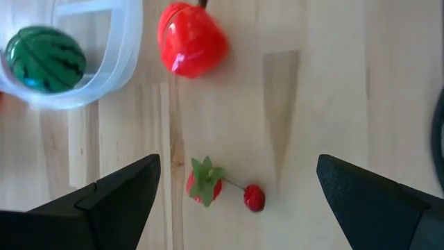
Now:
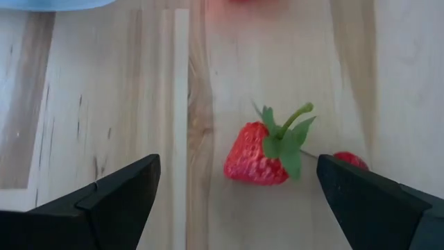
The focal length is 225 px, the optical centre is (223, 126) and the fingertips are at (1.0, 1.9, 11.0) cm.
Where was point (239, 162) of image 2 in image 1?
[189, 193]
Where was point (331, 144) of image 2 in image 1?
[253, 175]
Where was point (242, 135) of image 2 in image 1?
[190, 174]
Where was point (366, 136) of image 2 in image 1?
[276, 171]
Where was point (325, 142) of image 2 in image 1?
[249, 174]
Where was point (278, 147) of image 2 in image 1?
[202, 187]
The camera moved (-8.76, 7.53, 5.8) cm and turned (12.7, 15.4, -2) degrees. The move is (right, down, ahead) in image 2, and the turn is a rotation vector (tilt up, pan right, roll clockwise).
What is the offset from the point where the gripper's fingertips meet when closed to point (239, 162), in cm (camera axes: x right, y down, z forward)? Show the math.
Same point in image 1: (189, 193)
Lens distortion: small
With the camera's turn undone = (189, 193) rotated by (-12.7, -15.4, 2) degrees = (111, 259)
Parallax in x = 111 - 239 = -128 px
Pixels from centre = 111 - 223 = -112 px
Depth = (focal length · move right - pixels from centre · move ahead) / parallax = (225 · (-8.76) - (-112) · 5.8) / (-128) = (-1971 - (-649.6)) / (-128) = -1321.4 / (-128) = 10.3 cm
Right of the camera = (x - centre x) · depth / focal length = (239 - 223) · 10.3 / 225 = 0.7 cm
Down from the camera = (y - centre y) · depth / focal length = (162 - 126) · 10.3 / 225 = 1.6 cm
Offset = (right, down, depth) - fingertips = (0.7, 1.6, 10.3) - (1.0, 1.9, 11.0) = (-0.3, -0.3, -0.7) cm
Would closing now pinch that exact spot? yes
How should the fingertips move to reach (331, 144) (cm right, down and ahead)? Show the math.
Same point in image 1: (253, 175)
Lens distortion: small
With the camera's turn undone = (253, 175) rotated by (-12.7, -15.4, 2) degrees = (189, 231)
Parallax in x = 189 - 331 = -142 px
Pixels from centre = 189 - 223 = -34 px
Depth = (focal length · move right - pixels from centre · move ahead) / parallax = (225 · (-8.76) - (-34) · 5.8) / (-142) = (-1971 - (-197.2)) / (-142) = -1773.8 / (-142) = 12.5 cm
Right of the camera = (x - centre x) · depth / focal length = (331 - 223) · 12.5 / 225 = 6.0 cm
Down from the camera = (y - centre y) · depth / focal length = (144 - 126) · 12.5 / 225 = 1.0 cm
Offset = (right, down, depth) - fingertips = (6.0, 1.0, 12.5) - (1.0, 1.9, 11.0) = (5.0, -0.9, 1.5) cm
Would closing now pinch that exact spot? no
